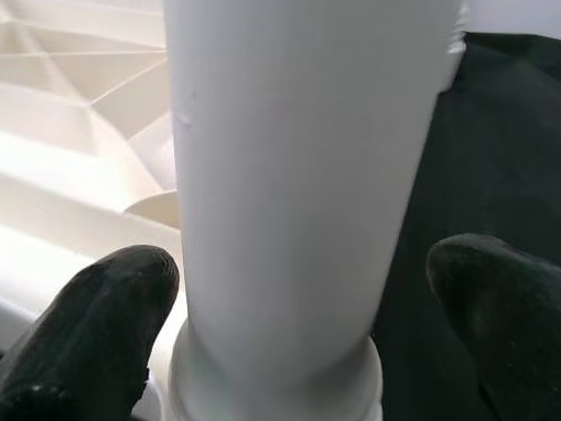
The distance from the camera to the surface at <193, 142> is 6.3 cm.
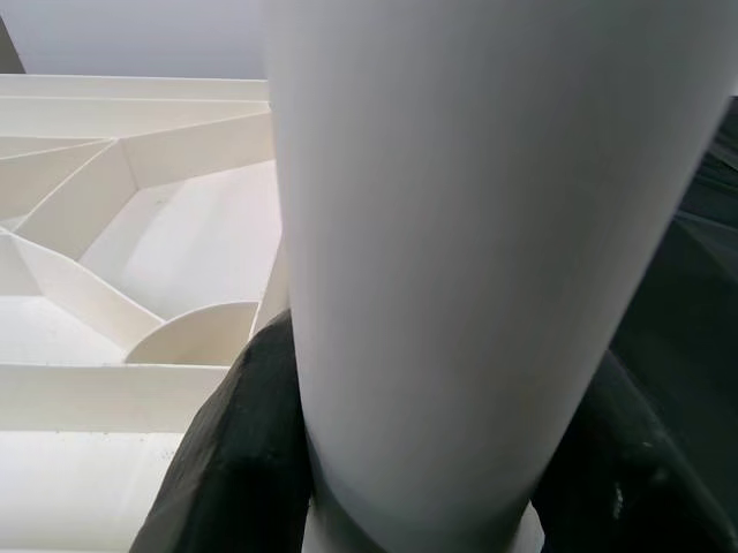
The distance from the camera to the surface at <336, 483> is 6.0 cm.
